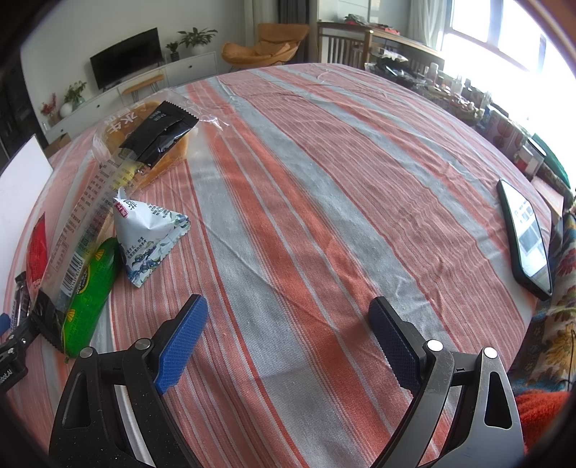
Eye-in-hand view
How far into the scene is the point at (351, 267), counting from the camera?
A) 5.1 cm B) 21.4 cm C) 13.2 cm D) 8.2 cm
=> C)
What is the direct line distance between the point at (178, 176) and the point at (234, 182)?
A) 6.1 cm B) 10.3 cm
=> A)
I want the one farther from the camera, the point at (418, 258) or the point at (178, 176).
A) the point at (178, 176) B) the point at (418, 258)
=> A)
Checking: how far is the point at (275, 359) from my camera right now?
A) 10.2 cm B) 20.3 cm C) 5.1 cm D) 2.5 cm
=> A)
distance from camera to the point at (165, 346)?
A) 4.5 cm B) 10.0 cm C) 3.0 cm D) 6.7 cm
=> D)
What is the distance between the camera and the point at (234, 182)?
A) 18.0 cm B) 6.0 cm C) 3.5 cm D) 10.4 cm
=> A)
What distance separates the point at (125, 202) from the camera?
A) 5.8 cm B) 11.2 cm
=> B)
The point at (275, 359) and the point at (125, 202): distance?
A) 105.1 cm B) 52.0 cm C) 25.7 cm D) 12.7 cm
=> D)
